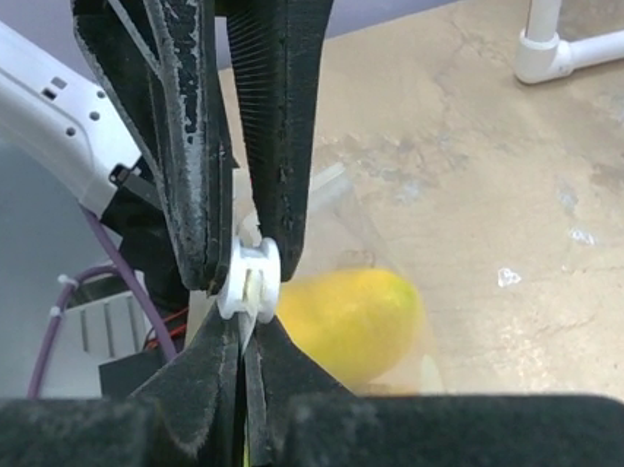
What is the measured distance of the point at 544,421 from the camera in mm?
36

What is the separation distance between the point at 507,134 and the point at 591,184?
0.082 m

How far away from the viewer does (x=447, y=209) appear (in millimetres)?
534

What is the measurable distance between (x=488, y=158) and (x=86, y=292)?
358 millimetres

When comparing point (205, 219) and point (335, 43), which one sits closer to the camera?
point (205, 219)

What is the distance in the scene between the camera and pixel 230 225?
11.4 cm

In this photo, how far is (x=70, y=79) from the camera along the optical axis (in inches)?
14.69

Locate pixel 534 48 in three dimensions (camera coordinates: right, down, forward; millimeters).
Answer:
(195, -165, 575)

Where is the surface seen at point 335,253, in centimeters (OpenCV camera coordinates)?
(1.7, 1.5, 51.8)

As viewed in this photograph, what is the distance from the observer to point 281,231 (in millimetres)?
116

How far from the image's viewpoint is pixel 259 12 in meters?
0.110

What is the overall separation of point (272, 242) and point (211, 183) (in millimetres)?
17

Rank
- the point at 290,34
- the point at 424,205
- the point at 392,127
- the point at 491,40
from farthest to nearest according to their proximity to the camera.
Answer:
1. the point at 491,40
2. the point at 392,127
3. the point at 424,205
4. the point at 290,34

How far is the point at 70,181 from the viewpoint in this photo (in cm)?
38.4

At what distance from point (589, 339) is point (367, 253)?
166 millimetres

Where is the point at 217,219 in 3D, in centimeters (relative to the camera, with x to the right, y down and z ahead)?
(-1.7, -0.2, 11.1)

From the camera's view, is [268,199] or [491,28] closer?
[268,199]

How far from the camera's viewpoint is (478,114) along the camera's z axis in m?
0.594

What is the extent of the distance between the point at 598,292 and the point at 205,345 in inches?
17.08

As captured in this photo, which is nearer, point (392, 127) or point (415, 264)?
point (415, 264)

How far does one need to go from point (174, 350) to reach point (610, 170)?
1.244 ft

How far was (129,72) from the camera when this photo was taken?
5.50 inches

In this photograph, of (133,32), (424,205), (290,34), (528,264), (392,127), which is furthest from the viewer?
(392,127)
